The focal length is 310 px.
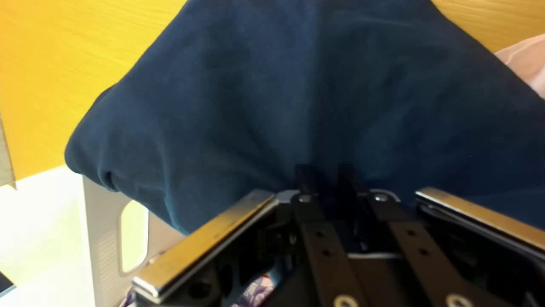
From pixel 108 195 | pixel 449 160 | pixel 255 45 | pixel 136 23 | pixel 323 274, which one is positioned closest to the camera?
pixel 323 274

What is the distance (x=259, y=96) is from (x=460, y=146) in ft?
0.392

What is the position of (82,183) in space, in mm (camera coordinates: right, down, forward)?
(-146, 22, 240)

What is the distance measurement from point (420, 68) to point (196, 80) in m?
0.136

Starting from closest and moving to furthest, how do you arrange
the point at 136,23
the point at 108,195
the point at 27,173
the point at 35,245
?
1. the point at 108,195
2. the point at 136,23
3. the point at 27,173
4. the point at 35,245

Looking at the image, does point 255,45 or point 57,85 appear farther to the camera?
point 57,85

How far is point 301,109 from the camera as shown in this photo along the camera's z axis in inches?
7.10

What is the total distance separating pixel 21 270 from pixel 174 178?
3.251ft

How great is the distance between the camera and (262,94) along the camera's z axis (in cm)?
19.1

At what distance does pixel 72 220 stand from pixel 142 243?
1.134ft

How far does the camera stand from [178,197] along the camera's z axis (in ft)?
0.583

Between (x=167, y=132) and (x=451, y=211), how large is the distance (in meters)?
0.151

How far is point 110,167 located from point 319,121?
5.25 inches

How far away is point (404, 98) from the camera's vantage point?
0.602 feet

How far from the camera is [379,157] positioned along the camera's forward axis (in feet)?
0.586

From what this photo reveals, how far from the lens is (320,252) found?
89mm

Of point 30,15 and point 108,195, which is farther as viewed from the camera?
point 30,15

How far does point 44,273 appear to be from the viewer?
2.574 feet

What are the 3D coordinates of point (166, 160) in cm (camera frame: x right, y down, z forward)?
(-6.3, 0.3, 18.3)

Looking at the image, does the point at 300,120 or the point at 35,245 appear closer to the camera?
the point at 300,120

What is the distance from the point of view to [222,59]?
199mm

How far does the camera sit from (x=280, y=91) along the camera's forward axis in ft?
0.617

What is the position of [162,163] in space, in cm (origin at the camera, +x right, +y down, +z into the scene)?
(-6.6, 0.5, 18.6)
